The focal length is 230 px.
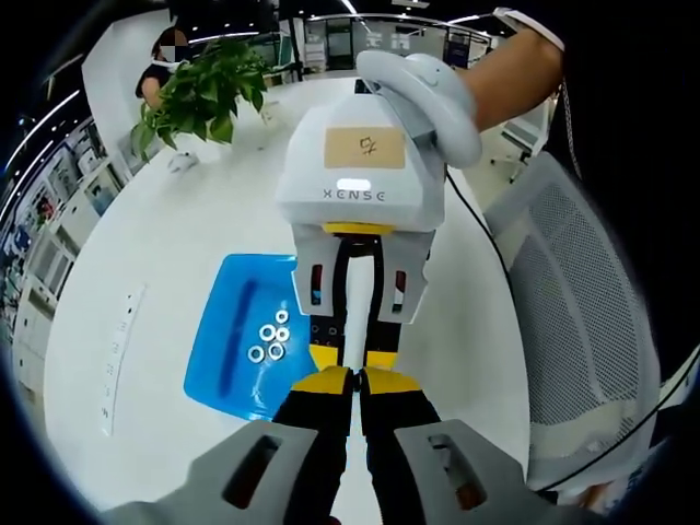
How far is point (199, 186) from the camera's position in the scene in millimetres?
436

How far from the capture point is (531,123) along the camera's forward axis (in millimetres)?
1256

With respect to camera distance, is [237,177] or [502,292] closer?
[502,292]

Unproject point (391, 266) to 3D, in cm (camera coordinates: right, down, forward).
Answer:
(2.2, 0.2, 14.0)

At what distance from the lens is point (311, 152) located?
7.0 centimetres

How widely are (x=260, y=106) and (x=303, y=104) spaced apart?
0.382 m

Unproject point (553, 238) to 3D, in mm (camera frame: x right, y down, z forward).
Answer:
(285, -34, 239)

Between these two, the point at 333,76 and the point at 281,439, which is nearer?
the point at 281,439

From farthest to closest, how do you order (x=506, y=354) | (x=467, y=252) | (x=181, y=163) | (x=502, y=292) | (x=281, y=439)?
1. (x=181, y=163)
2. (x=467, y=252)
3. (x=502, y=292)
4. (x=506, y=354)
5. (x=281, y=439)

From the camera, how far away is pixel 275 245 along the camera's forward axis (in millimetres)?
318

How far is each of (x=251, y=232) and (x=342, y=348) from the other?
26.4 centimetres

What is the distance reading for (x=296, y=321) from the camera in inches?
9.72

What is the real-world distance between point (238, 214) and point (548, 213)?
501 millimetres

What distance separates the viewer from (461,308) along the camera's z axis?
0.253 m

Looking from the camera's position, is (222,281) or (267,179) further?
(267,179)

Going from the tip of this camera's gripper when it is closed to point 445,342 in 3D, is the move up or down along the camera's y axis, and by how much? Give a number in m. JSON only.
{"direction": "down", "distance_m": 0.030}

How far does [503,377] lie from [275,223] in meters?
0.380

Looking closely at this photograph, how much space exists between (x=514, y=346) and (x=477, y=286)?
0.309 feet

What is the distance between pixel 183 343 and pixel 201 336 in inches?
3.43

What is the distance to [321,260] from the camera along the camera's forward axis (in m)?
0.144

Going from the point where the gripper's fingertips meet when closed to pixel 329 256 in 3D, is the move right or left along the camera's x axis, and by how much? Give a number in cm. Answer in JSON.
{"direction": "left", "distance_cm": 1.9}

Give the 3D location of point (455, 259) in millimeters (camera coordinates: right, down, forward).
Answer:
(137, -4, 296)

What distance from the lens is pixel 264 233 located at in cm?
33.3

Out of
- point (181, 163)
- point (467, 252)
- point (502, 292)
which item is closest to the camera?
point (502, 292)

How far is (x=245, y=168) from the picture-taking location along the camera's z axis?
458 mm

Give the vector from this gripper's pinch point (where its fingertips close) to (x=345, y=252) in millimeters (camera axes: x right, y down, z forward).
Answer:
(-10, -65, 32)

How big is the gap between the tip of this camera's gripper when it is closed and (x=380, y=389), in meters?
0.035
